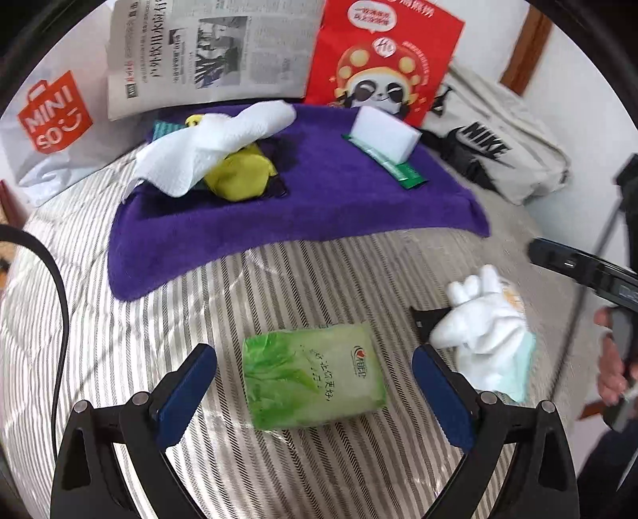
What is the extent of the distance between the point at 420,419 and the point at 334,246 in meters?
0.147

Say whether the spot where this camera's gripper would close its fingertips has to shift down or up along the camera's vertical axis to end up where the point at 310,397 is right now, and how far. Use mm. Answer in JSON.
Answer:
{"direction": "down", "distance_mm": 25}

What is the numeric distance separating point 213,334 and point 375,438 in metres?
0.123

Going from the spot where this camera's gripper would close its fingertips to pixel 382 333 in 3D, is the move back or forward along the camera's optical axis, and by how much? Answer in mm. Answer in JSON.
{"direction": "forward", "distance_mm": 36}

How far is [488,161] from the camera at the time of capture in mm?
327

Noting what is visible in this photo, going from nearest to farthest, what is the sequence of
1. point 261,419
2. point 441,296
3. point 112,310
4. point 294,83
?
point 261,419 < point 112,310 < point 441,296 < point 294,83

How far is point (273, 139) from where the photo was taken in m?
0.265

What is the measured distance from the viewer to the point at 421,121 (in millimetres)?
354

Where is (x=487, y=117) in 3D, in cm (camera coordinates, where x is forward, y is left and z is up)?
(28.7, -31.0, 28.8)

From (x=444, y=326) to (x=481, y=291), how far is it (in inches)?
2.23

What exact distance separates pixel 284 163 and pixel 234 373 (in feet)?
0.694

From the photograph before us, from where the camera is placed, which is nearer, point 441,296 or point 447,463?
point 447,463

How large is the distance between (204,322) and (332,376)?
89mm

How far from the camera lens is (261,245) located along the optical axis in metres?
0.183

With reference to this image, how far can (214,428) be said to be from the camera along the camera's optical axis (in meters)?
0.114

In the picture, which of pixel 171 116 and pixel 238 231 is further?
pixel 171 116

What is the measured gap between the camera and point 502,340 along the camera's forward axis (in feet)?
0.449

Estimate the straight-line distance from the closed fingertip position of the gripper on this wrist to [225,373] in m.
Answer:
0.059

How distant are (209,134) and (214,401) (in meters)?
0.173

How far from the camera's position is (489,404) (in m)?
0.060

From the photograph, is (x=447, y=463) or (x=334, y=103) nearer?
(x=447, y=463)

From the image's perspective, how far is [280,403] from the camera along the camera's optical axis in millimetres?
109

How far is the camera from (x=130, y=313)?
136 mm

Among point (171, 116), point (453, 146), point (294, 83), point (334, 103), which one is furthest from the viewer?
point (453, 146)

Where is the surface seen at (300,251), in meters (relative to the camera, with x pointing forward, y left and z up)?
(0.189, 0.011, 0.020)

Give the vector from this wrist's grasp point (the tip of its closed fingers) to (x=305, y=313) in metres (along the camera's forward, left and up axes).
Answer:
(0.034, 0.006, 0.010)

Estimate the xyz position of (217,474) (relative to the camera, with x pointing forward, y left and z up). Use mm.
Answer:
(99, 56, -113)
